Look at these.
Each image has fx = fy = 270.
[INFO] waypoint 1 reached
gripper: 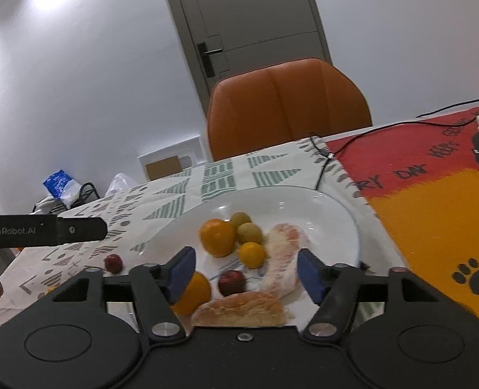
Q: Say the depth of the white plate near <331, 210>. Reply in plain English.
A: The distance between the lens and the white plate near <331, 210> is 9.4 inches.
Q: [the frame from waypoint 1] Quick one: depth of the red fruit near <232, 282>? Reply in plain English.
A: Relative to the camera, the red fruit near <232, 282> sits at a depth of 8.4 inches.
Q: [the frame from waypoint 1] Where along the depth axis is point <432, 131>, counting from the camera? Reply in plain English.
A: The camera sees point <432, 131> at a depth of 15.9 inches.
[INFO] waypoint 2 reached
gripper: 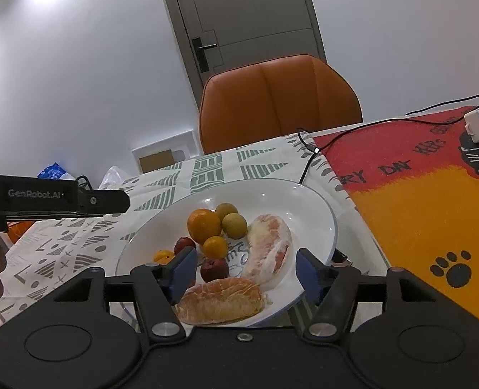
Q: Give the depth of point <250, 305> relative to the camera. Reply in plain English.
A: The distance between the lens and point <250, 305> is 7.5 inches.
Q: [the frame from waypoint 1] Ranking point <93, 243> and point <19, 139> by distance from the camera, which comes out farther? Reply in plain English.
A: As for point <93, 243> and point <19, 139>, the farther away is point <19, 139>.
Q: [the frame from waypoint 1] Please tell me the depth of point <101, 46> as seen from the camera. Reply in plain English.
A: By my estimate, point <101, 46> is 56.9 inches from the camera.
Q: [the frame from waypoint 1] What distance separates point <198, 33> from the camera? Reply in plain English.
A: The camera is separated from point <198, 33> by 57.2 inches.
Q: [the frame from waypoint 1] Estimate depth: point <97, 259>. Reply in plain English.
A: The distance between the lens and point <97, 259> is 13.4 inches.
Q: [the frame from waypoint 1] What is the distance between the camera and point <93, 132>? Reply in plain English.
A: The image puts point <93, 132> at a depth of 67.5 inches.
